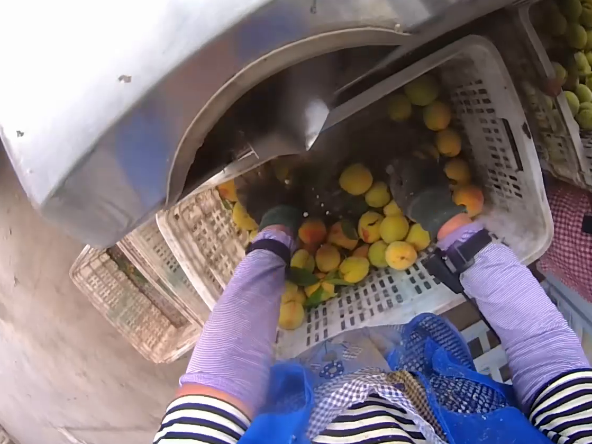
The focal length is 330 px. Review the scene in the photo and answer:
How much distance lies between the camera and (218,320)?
335mm

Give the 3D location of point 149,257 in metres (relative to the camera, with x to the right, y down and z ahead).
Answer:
(-0.493, 0.126, 1.010)

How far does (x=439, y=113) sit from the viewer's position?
0.565 m

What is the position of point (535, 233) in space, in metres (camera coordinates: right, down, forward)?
(0.396, 0.027, 0.430)

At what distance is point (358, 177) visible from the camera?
2.027 feet

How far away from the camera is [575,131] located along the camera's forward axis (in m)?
0.347

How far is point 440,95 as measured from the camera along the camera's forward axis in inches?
21.45

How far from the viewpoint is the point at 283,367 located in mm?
354

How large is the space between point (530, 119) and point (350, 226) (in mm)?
425

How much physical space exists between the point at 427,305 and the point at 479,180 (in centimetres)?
29.5

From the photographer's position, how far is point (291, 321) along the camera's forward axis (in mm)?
599

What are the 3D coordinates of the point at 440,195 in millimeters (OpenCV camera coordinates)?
(191, -32, 399)

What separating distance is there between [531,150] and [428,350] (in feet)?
1.030

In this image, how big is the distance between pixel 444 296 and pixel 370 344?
0.531 feet

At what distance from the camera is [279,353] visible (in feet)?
1.807

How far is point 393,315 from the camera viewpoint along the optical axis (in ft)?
1.595
